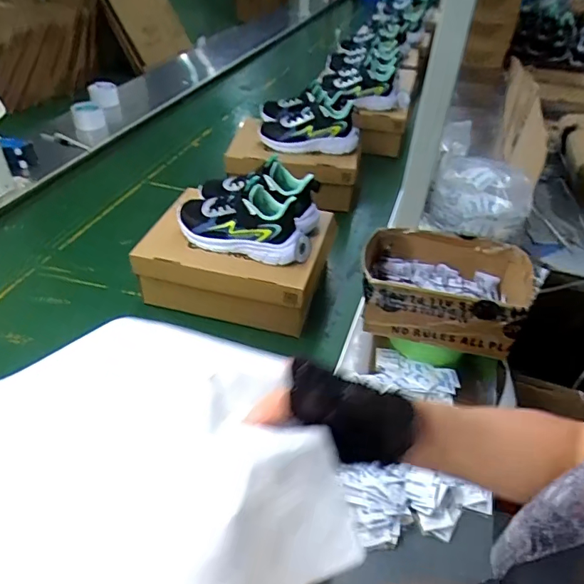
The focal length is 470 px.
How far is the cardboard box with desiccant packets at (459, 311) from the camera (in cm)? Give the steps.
Opposite edges: (361, 263), (534, 296)
Real size across the view ≈ 27.8 cm
Apparent size = √((534 − 361)² + (296 − 263)²) = 176 px
Depth = focal length × real size / apparent size = 470 × 27.8 / 176 = 74.2 cm
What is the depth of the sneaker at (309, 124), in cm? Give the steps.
Opposite edges: (259, 136), (357, 128)
Real size across the view ≈ 23.5 cm
Apparent size = √((357 − 259)² + (136 − 128)²) = 98 px
Depth = focal length × real size / apparent size = 470 × 23.5 / 98 = 112.7 cm
